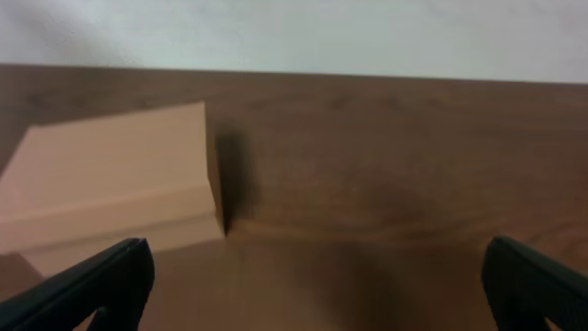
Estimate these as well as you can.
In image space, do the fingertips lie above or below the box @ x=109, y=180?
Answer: In the frame, the fingertips are below the box @ x=109, y=180.
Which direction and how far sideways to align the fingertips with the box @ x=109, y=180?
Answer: Something like 20.0 cm to the left.
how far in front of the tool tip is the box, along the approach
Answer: It's 21.3 cm.
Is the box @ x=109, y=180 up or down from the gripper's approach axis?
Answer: The gripper should go down.
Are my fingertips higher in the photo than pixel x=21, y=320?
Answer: Yes.
